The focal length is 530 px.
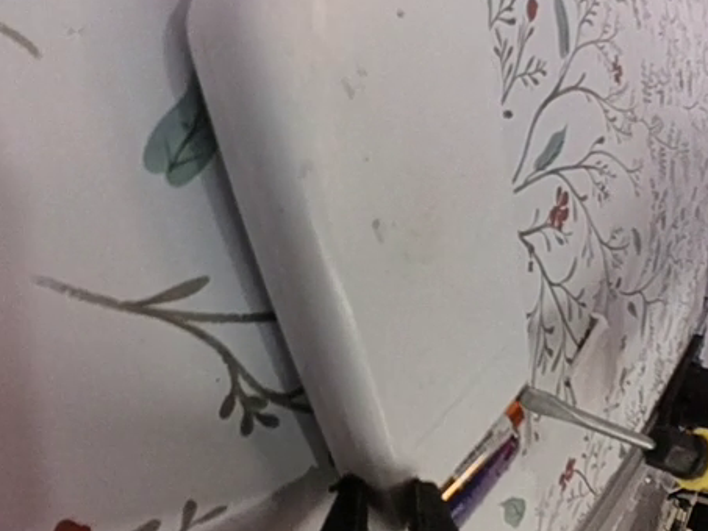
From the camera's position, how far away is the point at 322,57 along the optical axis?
2.47 inches

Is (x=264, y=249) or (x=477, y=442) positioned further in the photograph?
(x=477, y=442)

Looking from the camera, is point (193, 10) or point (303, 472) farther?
point (303, 472)

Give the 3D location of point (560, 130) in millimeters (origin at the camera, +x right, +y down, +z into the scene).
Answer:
(67, -44, 161)

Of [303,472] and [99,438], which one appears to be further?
[303,472]

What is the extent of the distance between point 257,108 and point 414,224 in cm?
3.2

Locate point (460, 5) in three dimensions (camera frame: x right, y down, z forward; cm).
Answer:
(1.8, -4.4, 8.2)

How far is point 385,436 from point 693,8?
47.7 centimetres

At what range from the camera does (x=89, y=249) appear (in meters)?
0.063

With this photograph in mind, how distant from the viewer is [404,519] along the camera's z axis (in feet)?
0.307

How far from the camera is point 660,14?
10.36 inches

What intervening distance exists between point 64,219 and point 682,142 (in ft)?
1.314

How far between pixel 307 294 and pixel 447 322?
1.22 inches

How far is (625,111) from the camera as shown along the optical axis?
0.712 ft

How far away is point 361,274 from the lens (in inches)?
2.93

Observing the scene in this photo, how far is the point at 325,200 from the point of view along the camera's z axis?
67mm

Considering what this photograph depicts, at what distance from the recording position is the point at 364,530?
0.274 ft

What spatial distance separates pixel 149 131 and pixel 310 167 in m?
0.023

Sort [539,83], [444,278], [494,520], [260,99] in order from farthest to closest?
1. [494,520]
2. [539,83]
3. [444,278]
4. [260,99]

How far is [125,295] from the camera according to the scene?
0.222 feet

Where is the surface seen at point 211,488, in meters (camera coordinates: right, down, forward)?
(-0.024, 0.037, 0.082)

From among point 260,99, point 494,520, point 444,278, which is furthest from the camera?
point 494,520

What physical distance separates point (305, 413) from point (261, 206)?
0.145 feet
